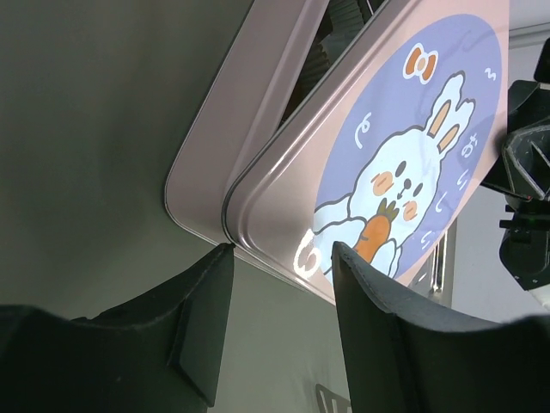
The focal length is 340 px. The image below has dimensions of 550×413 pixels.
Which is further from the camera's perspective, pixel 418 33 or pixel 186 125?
pixel 186 125

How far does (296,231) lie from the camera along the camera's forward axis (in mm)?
137

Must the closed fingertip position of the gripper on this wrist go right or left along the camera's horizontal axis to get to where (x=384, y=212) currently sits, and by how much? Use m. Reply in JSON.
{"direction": "right", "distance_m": 0.054}

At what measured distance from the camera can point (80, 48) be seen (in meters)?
0.129

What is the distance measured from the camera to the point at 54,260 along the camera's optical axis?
0.130m

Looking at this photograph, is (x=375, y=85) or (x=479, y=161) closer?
(x=375, y=85)

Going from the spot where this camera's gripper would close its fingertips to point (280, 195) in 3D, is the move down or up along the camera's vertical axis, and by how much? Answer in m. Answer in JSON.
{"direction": "up", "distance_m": 0.023}

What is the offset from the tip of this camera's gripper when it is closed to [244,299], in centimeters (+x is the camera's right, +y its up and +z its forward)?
(-2.4, -4.1, 6.9)

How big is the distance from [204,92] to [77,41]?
0.062 metres

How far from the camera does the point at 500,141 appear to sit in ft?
0.794

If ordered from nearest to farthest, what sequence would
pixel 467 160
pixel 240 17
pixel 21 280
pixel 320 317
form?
pixel 21 280
pixel 240 17
pixel 467 160
pixel 320 317

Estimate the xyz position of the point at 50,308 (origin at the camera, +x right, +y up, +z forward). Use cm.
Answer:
(-9.0, -4.0, 13.0)

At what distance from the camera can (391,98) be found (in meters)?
0.143

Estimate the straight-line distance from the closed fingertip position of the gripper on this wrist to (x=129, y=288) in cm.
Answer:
7.3

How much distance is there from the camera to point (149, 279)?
0.534ft

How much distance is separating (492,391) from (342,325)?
8.3cm

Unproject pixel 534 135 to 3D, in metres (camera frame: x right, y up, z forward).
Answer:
(0.190, 0.053, 0.247)

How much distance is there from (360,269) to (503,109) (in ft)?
0.615

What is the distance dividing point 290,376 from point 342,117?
0.730 ft

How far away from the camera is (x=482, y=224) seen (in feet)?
2.438

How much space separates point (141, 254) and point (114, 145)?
5.1 centimetres

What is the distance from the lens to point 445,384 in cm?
5.1

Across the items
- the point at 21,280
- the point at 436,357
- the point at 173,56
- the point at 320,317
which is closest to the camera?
the point at 436,357

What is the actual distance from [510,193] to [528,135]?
6.9 cm

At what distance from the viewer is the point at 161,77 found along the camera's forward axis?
0.516ft

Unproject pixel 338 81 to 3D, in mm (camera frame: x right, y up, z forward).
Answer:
(22, 47, 126)
